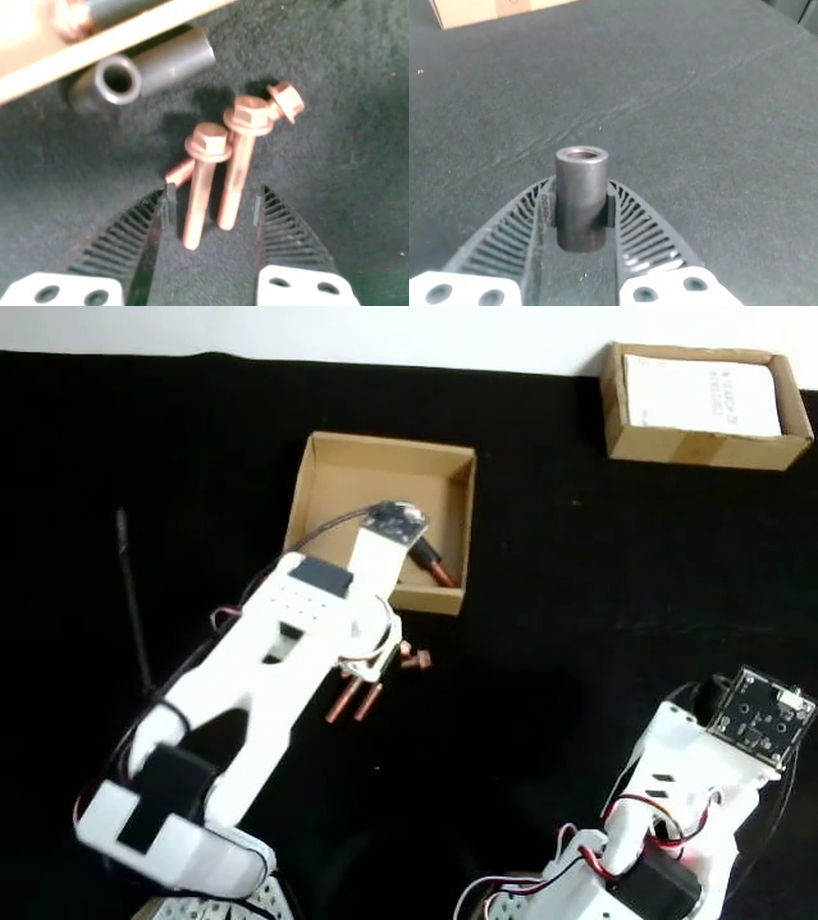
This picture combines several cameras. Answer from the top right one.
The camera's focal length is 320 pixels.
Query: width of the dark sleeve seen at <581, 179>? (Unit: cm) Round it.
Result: 2
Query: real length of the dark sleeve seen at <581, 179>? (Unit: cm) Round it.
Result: 4
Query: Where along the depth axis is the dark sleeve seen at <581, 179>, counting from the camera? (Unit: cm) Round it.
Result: 11
